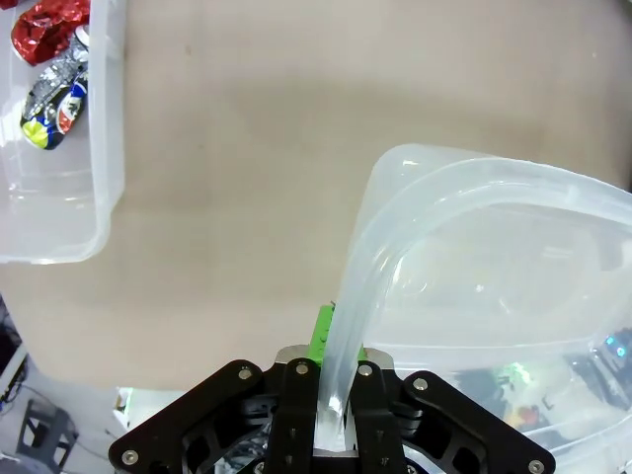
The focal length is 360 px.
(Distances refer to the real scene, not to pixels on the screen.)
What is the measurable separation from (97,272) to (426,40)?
0.43 meters

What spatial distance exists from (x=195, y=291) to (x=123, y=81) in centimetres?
23.7

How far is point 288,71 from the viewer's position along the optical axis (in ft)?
0.96

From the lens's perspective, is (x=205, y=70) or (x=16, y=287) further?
(x=16, y=287)

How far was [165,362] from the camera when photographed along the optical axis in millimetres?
432

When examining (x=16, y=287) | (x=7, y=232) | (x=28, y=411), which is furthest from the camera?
(x=28, y=411)

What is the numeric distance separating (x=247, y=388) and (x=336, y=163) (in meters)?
0.27

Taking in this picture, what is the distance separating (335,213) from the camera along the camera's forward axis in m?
0.36

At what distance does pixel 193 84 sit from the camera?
0.29 meters

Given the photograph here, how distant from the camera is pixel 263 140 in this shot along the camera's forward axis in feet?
1.05

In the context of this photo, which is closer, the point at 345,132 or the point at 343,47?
the point at 343,47

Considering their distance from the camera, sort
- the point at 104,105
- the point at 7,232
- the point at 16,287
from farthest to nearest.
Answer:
the point at 16,287 > the point at 7,232 > the point at 104,105

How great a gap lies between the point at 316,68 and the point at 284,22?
5.2 cm

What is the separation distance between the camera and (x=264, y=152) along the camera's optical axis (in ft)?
1.07

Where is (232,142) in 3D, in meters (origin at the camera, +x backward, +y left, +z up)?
(-0.317, 0.077, 0.092)

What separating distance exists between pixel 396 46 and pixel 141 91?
23.9cm

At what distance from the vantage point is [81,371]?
1.410 feet

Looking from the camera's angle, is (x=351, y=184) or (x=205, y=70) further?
(x=351, y=184)

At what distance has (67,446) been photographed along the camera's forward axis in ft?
5.66

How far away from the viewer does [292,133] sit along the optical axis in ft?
1.05

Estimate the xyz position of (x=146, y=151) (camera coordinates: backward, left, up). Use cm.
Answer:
(-31.0, 16.2, 8.7)

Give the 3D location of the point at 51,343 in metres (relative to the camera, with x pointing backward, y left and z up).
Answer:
(-0.402, 0.381, -0.145)

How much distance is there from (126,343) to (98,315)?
54 mm
